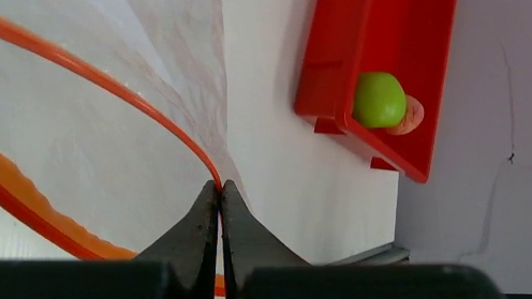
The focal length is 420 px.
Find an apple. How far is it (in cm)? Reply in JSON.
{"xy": [378, 95], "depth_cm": 52.7}
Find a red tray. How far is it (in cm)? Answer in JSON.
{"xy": [383, 18], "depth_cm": 67.3}
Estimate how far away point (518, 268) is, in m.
0.685
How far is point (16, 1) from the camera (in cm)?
26.8
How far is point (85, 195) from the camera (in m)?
0.314
